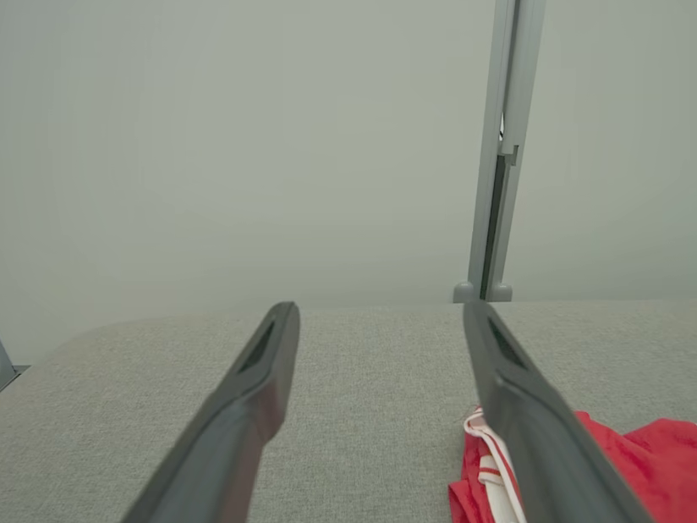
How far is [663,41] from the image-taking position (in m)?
0.61

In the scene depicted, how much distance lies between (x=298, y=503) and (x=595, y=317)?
37.0cm

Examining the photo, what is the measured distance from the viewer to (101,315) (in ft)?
2.83

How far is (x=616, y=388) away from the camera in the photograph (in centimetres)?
31.3

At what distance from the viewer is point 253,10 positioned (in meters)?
0.65

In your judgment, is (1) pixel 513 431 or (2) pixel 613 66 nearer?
(1) pixel 513 431

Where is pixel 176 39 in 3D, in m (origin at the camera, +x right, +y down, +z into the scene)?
(-0.259, -0.338, 0.667)

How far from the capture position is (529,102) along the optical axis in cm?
66.8

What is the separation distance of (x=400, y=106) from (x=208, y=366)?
1.675ft

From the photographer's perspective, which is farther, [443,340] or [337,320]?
[337,320]

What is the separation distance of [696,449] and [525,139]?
0.58 metres

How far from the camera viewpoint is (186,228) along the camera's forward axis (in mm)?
786

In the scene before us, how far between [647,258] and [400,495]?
773mm

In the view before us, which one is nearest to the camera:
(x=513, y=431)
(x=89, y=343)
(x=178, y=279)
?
(x=513, y=431)

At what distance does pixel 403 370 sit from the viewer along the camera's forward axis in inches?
14.12

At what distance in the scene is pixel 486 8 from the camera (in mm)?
628

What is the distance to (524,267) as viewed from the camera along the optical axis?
2.567 ft

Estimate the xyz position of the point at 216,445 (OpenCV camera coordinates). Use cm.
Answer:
(-2.1, 3.0, 6.8)

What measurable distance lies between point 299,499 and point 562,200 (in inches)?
27.10

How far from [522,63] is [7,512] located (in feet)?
2.59

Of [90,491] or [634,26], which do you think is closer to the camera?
[90,491]

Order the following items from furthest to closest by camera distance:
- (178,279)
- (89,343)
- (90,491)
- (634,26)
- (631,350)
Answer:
(178,279) → (634,26) → (89,343) → (631,350) → (90,491)

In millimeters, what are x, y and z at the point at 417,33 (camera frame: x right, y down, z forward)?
(109, -354, 646)
